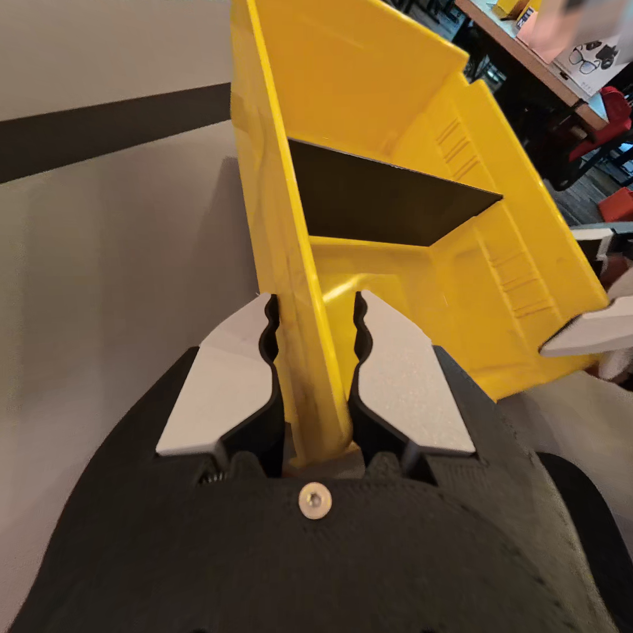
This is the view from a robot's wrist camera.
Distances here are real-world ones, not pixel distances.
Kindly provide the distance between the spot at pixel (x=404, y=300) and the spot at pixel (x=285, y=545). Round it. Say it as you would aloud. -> twenty-one centimetres
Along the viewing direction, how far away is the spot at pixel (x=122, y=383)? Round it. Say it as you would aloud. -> fourteen centimetres
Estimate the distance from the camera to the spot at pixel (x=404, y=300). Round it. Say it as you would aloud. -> twenty-three centimetres
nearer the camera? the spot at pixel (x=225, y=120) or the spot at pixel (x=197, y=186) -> the spot at pixel (x=197, y=186)
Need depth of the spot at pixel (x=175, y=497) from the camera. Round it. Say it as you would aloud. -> five centimetres
